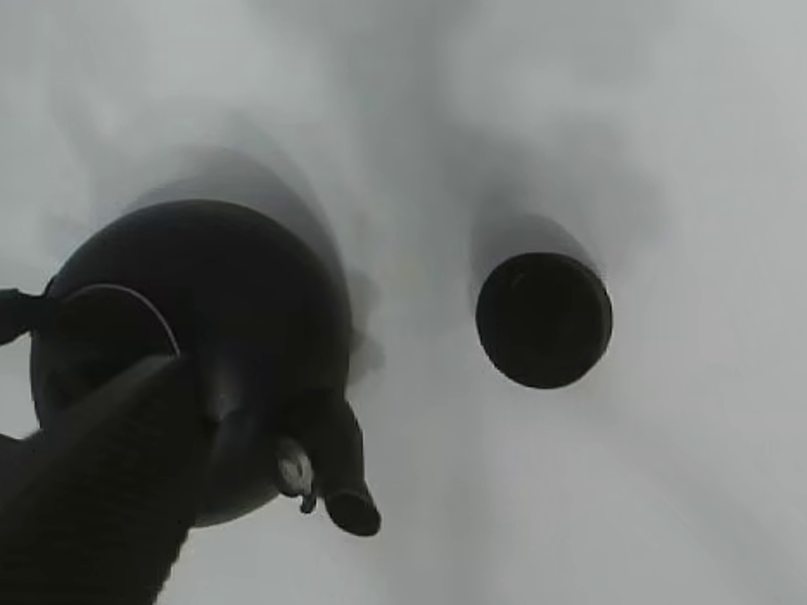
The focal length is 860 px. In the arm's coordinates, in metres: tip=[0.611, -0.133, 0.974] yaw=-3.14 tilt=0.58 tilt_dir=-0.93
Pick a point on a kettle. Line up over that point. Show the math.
Kettle: at (199, 346)
Going straight down, the gripper lands at: (698, 311)
Error right in the image: about -0.158 m
Error up in the image: about -0.011 m
Image right, in the arm's axes = (cos(yaw), sin(yaw)) = (cos(-3.14), sin(-3.14)) = (-1.000, -0.002)
Image up, in the arm's axes = (-sin(yaw), cos(yaw)) = (0.002, -1.000)
Move = error right * image right + error up * image up = -0.158 * (-1.000, -0.002) + (-0.011) * (0.002, -1.000) = (0.158, 0.011) m
Target = tip + move = (0.611, -0.133) + (0.158, 0.011) = (0.769, -0.122) m
Length of the move = sqrt(0.158^2 + 0.011^2) = 0.158 m
Already lined up (within 0.02 m)? 0.158 >= 0.02, so no
